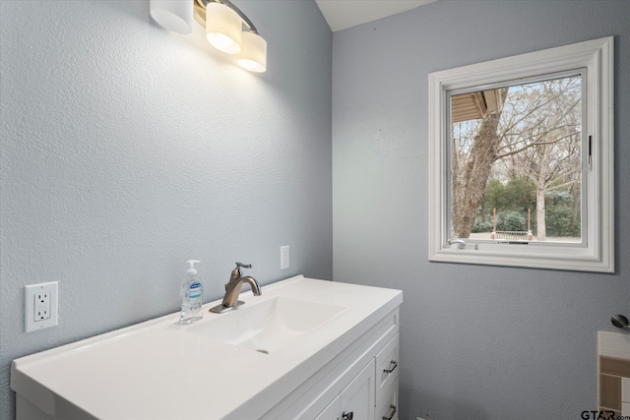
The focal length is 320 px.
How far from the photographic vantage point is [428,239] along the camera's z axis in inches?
69.7

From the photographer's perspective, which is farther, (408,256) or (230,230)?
(408,256)

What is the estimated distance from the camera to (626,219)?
4.53 ft

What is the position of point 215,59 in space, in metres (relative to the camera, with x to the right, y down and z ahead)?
(-0.39, -0.59, 1.28)

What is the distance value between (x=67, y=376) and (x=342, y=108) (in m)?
1.83

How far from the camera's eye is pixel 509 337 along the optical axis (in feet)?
5.26

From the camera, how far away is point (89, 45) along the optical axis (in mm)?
907

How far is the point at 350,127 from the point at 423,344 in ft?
4.40

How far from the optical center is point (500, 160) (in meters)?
1.73

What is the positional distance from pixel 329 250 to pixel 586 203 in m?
1.33

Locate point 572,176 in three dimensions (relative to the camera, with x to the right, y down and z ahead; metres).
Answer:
(1.24, -0.16, 1.57)

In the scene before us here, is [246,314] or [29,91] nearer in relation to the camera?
[29,91]

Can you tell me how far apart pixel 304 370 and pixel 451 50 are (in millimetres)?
1735

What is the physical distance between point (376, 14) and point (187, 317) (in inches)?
74.0

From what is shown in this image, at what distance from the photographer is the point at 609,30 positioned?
141 cm

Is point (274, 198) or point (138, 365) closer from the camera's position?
point (138, 365)

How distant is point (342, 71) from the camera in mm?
2061

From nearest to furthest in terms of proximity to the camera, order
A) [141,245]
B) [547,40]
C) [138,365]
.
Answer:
[138,365]
[141,245]
[547,40]

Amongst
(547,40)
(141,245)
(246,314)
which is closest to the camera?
(141,245)

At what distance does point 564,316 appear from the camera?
1496mm

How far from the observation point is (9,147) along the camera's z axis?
2.50ft

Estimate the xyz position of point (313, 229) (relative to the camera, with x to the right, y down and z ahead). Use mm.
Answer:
(-9, 115, 1893)

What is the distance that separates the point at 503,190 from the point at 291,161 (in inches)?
44.3
